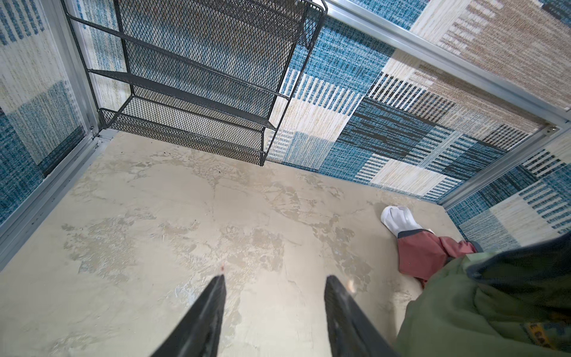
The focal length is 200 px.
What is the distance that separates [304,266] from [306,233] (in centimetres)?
7.8

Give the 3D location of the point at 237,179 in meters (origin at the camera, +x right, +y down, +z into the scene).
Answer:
(-0.098, 0.016, 0.527)

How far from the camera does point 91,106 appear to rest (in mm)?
475

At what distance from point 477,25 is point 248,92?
1.608ft

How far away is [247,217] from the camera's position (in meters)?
0.461

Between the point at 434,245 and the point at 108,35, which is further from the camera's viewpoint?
the point at 434,245

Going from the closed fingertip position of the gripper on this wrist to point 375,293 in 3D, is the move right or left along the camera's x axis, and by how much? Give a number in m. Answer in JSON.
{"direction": "right", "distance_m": 0.226}

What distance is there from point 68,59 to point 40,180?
23.7 centimetres

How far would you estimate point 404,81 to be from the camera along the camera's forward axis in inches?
19.23

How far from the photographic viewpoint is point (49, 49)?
1.219ft

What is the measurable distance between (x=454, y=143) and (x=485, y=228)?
0.317 metres

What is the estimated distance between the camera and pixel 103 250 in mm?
334

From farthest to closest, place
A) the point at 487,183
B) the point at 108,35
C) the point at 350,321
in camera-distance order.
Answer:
the point at 487,183 → the point at 108,35 → the point at 350,321

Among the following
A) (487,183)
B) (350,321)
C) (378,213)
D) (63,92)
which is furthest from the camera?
(487,183)

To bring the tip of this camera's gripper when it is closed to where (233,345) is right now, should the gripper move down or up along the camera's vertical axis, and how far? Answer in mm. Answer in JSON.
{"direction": "down", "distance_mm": 200}

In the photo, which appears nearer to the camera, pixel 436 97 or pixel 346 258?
pixel 346 258

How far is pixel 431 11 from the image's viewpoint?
390mm

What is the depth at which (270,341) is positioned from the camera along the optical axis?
32.9 centimetres

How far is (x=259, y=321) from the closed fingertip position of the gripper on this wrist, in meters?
0.310

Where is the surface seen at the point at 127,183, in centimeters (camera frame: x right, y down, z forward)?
(-30.8, 2.0, 42.0)

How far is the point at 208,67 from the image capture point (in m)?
0.427

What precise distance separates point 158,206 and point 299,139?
1.295ft

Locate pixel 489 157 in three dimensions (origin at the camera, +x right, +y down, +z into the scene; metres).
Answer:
(0.717, -0.047, 0.665)

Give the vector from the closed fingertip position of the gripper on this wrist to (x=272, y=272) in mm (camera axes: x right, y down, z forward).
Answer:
(-4, 136, 306)

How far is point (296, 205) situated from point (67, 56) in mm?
571

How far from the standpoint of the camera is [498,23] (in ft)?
1.329

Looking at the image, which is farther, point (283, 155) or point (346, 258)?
point (283, 155)
